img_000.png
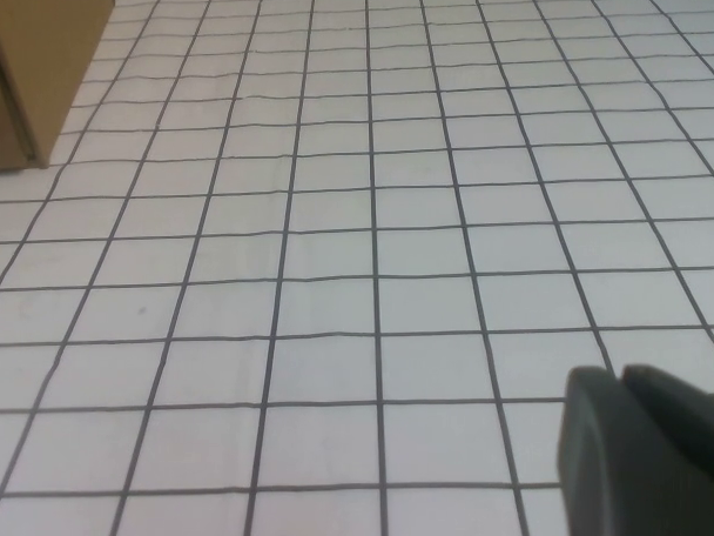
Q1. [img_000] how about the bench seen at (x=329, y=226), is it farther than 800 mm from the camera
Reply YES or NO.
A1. NO

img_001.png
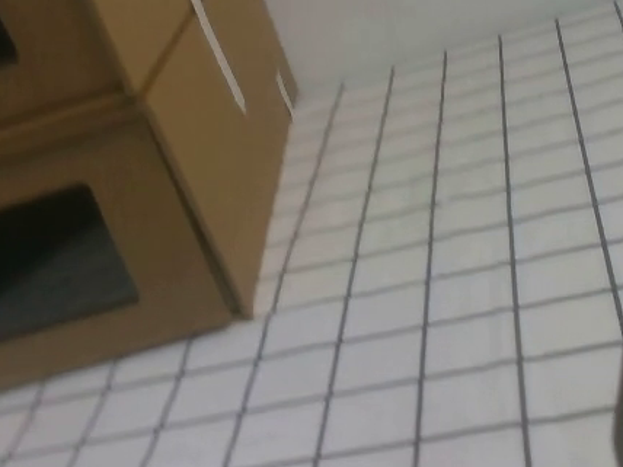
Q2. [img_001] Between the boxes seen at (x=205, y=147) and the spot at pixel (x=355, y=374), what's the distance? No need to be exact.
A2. about 164 mm

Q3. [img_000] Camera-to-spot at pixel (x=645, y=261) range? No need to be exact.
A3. about 346 mm

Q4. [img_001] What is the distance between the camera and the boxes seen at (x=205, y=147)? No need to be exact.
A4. about 512 mm

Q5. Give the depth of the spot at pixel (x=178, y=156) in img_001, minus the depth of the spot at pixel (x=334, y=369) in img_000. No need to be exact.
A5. 165 mm

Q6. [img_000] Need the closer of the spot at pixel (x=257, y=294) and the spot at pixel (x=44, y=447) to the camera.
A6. the spot at pixel (x=44, y=447)

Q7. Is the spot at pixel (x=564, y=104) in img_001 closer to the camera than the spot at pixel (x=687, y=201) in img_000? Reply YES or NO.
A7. NO

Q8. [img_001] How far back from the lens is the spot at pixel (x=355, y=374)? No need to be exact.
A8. about 437 mm

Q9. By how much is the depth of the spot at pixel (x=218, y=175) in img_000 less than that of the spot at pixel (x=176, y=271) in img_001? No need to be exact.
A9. 71 mm

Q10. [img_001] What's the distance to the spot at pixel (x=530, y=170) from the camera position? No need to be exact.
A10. about 534 mm

